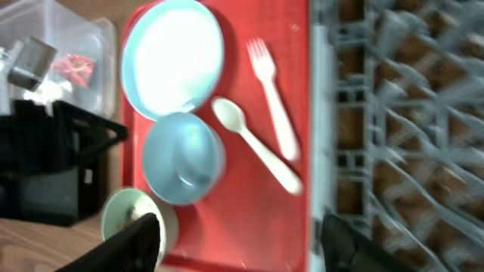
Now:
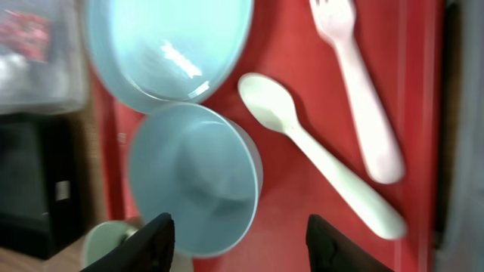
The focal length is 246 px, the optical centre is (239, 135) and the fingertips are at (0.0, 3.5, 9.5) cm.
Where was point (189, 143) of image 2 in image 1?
[181, 140]
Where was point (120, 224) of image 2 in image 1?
[134, 190]
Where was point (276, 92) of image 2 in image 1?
[233, 108]
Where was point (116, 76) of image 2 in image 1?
[137, 97]
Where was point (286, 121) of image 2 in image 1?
[239, 125]
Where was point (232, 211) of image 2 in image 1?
[205, 182]
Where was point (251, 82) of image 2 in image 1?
[219, 102]
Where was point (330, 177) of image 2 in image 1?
[262, 157]
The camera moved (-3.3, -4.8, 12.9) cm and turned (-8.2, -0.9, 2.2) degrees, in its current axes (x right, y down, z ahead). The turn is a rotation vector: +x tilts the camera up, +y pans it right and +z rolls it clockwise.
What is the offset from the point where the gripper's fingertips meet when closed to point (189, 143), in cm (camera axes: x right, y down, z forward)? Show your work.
Same point in image 1: (181, 140)
Lens distortion: small
Without the rotation = (181, 140) rotated by (8.2, 0.9, -2.2) degrees = (184, 107)
Disparity in y = 107 − 143 = -36 px
Pixels from centre = 107 − 135 = -28 px
Depth = (focal length × move down − pixels from centre × move ahead) / disparity = (246 × (-4.8) − (-28) × 12.9) / (-36) = (-1180.8 − (-361.2)) / (-36) = -819.6 / (-36) = 22.8 cm
Right of the camera = (x − centre x) × depth / focal length = (189 − 239) × 22.8 / 246 = -4.6 cm
Down from the camera = (y − centre y) × depth / focal length = (143 − 135) × 22.8 / 246 = 0.7 cm
From the fingertips = (right, down, depth) − fingertips = (-4.6, 0.7, 22.8) − (0.0, 3.5, 9.5) = (-4.6, -2.8, 13.3) cm
Would closing now pinch that exact spot? no
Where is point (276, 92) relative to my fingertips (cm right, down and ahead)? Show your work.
Same point in image 1: (233, 108)
Lens distortion: small
Without the rotation = (233, 108) rotated by (8.2, 0.9, -2.2) degrees = (235, 72)
Disparity in x = 235 − 276 = -41 px
Pixels from centre = 235 − 239 = -4 px
Depth = (focal length × move right − pixels from centre × move ahead) / disparity = (246 × (-3.3) − (-4) × 12.9) / (-41) = (-811.8 − (-51.6)) / (-41) = -760.2 / (-41) = 18.5 cm
Right of the camera = (x − centre x) × depth / focal length = (276 − 239) × 18.5 / 246 = 2.8 cm
Down from the camera = (y − centre y) × depth / focal length = (92 − 135) × 18.5 / 246 = -3.2 cm
From the fingertips = (right, down, depth) − fingertips = (2.8, -3.2, 18.5) − (0.0, 3.5, 9.5) = (2.8, -6.7, 9.0) cm
Would closing now pinch that exact spot? no
